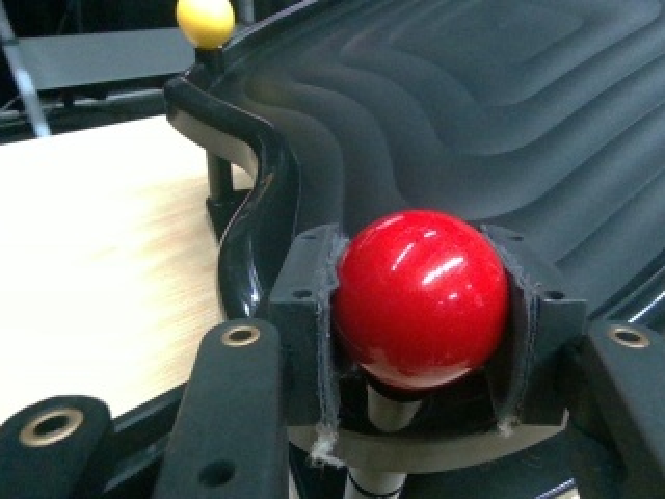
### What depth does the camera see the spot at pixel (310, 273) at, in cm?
about 8.2 centimetres

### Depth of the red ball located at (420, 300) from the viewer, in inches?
about 2.9 inches

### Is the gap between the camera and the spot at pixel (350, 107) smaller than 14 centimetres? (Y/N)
N

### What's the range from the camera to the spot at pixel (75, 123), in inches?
about 70.5 inches

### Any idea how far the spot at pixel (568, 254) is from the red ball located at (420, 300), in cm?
about 8.7 centimetres

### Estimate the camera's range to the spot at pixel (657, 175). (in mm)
about 148 millimetres

